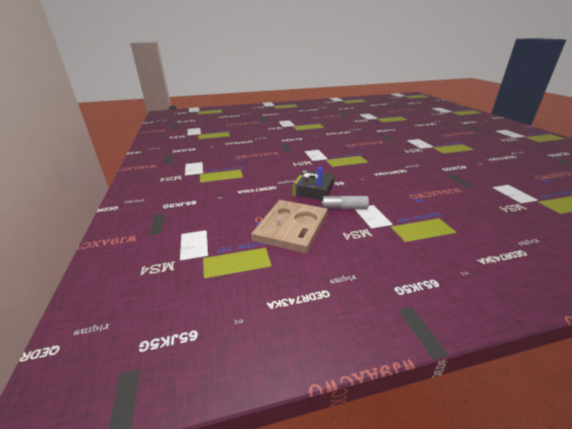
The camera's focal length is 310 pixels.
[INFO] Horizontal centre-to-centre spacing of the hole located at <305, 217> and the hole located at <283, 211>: 37 mm
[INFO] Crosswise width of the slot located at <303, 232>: 8 mm
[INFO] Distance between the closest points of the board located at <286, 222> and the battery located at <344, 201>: 7 mm
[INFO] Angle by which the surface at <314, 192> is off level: 90°
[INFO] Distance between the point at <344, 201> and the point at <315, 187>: 58 mm
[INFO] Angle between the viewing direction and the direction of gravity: 58°
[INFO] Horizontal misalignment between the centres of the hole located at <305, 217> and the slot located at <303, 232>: 39 mm
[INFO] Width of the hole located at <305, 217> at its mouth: 34 mm
